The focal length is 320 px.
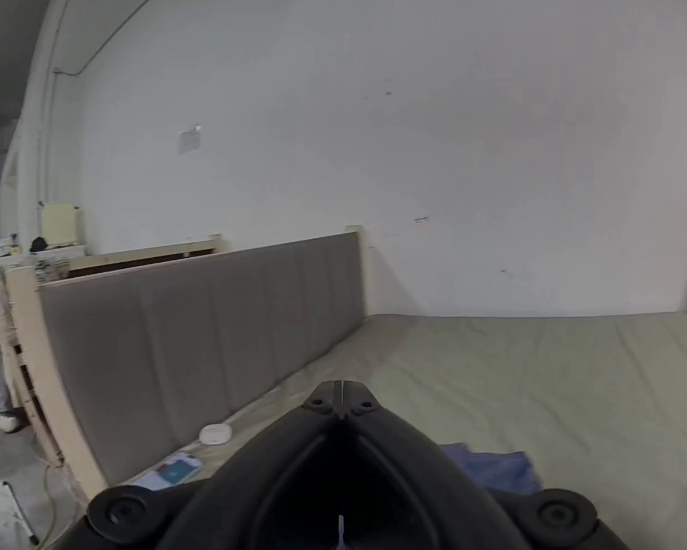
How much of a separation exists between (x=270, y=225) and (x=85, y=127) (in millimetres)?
2982

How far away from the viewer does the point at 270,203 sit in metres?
1.514

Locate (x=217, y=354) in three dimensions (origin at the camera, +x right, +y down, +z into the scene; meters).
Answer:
(-0.257, 0.167, 0.606)

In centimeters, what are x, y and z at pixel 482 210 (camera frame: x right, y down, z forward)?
(52.8, -23.7, 110.7)

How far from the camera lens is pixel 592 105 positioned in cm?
81.7

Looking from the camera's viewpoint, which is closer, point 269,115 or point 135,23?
point 269,115

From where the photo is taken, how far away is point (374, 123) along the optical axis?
1218mm

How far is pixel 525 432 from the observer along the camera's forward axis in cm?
47.9

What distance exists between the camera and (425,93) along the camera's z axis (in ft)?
3.611

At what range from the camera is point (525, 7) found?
81.9cm

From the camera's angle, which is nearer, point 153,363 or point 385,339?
point 153,363

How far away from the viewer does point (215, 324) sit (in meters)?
0.608

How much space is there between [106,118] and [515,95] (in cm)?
326.3

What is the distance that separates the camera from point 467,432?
1.702ft

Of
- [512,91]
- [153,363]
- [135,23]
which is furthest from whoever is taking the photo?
[135,23]

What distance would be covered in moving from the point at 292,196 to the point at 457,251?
2.606 ft

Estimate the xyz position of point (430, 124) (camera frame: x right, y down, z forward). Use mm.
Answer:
(345, -590, 1123)

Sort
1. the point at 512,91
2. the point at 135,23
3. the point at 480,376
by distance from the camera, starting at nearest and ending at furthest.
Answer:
the point at 480,376 < the point at 512,91 < the point at 135,23

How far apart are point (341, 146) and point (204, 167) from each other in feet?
2.932

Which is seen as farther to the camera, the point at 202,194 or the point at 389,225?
the point at 202,194

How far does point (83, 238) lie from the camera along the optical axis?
2661mm

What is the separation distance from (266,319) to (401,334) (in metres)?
0.523

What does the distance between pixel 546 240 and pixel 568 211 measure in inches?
5.64
